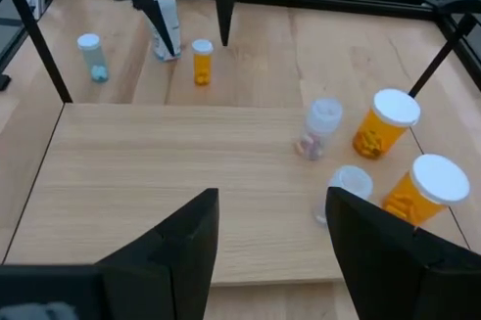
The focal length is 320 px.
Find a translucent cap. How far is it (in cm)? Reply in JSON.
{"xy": [323, 117], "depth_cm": 29.3}
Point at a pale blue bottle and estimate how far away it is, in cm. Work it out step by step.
Position in the image: (88, 41)
Opposite edges: (86, 33), (99, 82)
Size in the image = sqrt((99 - 86)**2 + (82 - 33)**2) = 51 px
Physical size ~ 6.7 cm
Depth = focal length * physical size / size in the image = 320 * 6.7 / 51 = 42.0 cm
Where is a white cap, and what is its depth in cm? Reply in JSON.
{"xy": [439, 178], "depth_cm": 25.5}
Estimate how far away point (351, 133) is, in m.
0.366
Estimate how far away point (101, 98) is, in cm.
42.1
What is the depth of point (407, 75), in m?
0.516
